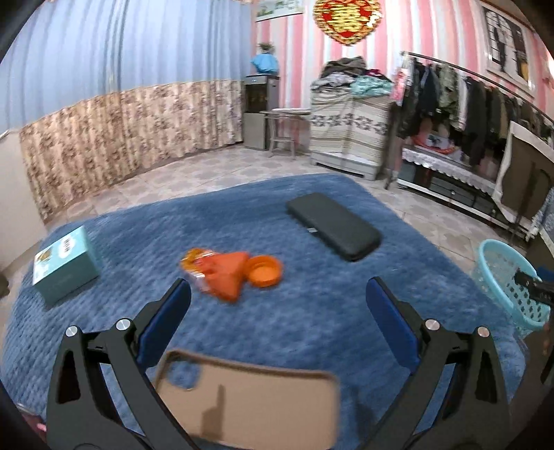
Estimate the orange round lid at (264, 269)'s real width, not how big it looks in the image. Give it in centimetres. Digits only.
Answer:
4.3
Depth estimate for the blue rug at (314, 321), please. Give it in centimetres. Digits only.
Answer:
19.5
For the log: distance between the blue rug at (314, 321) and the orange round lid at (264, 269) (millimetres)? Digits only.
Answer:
86
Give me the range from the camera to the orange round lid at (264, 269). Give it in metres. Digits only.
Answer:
0.249
